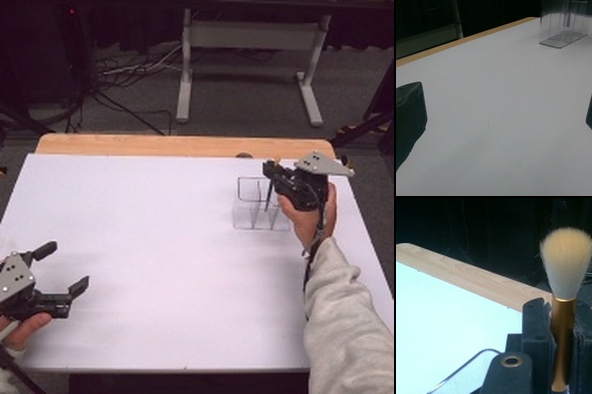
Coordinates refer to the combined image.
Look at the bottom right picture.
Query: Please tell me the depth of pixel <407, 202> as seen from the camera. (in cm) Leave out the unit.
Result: 139.3
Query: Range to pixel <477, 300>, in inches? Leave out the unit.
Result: 15.6
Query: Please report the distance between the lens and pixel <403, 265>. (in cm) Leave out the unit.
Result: 50.8
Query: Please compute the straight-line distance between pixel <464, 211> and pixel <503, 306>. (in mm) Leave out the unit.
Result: 1203
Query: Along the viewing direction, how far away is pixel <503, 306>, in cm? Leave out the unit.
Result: 37.8
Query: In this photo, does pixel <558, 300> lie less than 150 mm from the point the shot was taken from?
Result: yes
